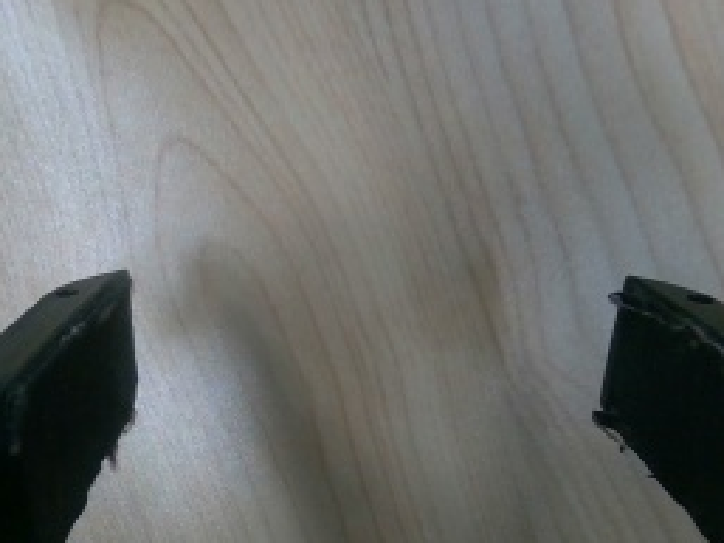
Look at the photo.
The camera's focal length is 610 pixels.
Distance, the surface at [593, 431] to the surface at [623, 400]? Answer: I'd say 3.6 centimeters.
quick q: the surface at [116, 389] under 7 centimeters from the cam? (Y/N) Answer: N
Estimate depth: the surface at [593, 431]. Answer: About 13.1 centimeters.
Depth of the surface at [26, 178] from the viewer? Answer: Roughly 11.5 centimeters.
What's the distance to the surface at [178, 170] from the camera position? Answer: That's 11.8 centimeters.
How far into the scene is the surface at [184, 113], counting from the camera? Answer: The surface at [184, 113] sits about 11.7 centimeters away.
